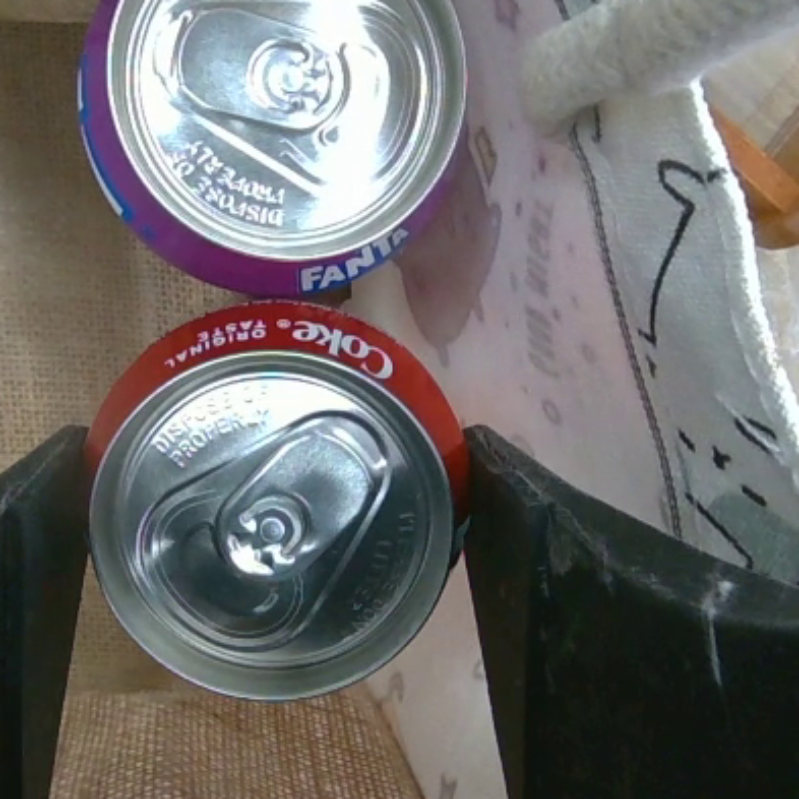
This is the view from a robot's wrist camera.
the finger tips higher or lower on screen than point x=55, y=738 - higher
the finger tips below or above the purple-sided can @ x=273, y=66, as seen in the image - below
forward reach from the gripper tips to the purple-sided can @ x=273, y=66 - 2.6 cm
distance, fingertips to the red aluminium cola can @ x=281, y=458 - 3.2 cm
